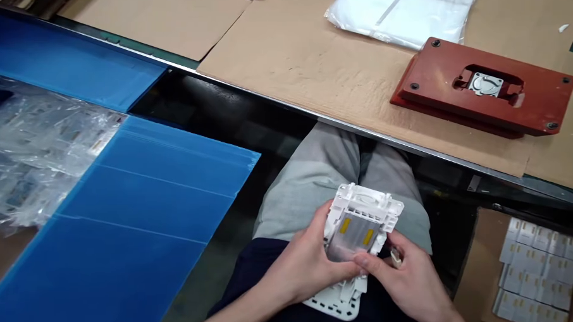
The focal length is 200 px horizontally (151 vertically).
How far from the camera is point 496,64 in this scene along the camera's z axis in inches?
7.63

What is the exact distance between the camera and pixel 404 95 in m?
0.233

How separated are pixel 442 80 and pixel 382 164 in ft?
0.963

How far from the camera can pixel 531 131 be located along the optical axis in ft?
0.641

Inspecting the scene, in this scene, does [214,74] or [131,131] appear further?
[131,131]

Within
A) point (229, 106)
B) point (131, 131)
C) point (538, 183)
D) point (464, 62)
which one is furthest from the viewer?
point (229, 106)

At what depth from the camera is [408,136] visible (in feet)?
0.894

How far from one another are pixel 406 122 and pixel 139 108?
1.237 m

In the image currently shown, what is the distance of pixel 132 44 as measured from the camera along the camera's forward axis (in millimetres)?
359

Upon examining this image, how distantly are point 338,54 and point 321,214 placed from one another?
32.8 cm

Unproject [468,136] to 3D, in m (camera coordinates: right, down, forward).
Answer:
(0.277, -0.046, 0.256)

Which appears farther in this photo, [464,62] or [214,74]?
[214,74]

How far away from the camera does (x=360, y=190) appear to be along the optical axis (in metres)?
0.285

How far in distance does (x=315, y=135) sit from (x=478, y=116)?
0.300 meters

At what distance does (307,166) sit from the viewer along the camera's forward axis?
1.383 feet

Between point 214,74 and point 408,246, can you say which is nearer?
point 408,246

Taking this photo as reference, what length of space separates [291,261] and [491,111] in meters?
0.342

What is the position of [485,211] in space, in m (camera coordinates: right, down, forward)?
(0.485, 0.173, 0.436)

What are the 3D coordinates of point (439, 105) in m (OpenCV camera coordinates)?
(0.202, -0.095, 0.223)

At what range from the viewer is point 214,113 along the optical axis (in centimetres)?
107.0

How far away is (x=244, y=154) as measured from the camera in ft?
1.316

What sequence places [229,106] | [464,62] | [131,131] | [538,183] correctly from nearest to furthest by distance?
[464,62] < [538,183] < [131,131] < [229,106]

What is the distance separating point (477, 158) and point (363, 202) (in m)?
0.199
